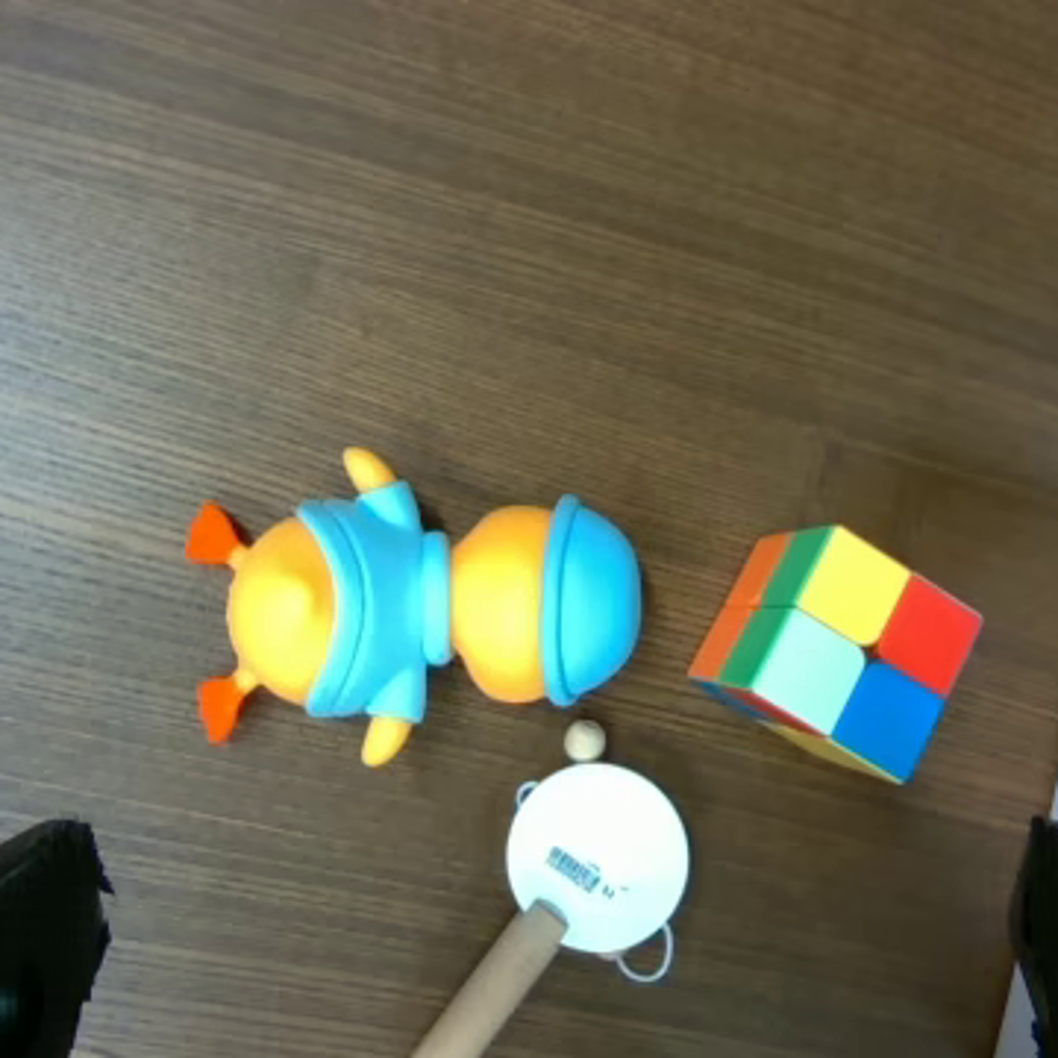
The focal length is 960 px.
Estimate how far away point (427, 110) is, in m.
0.285
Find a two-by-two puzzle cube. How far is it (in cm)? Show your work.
Location: (839, 645)
Endpoints: (731, 589), (942, 700)
Span in the image = √((942 - 731)² + (700 - 589)²) = 238 px
Real span ≈ 6.5 cm
Depth = focal length × real span / span in the image = 960 × 6.5 / 238 = 26.2 cm
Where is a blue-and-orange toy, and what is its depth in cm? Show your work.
Location: (362, 598)
Endpoints: (228, 620), (638, 583)
Span in the image = √((638 - 228)² + (620 - 583)²) = 412 px
Real span ≈ 9.9 cm
Depth = focal length × real span / span in the image = 960 × 9.9 / 412 = 23.1 cm
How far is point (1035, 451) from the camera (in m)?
0.316
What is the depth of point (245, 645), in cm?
22.5
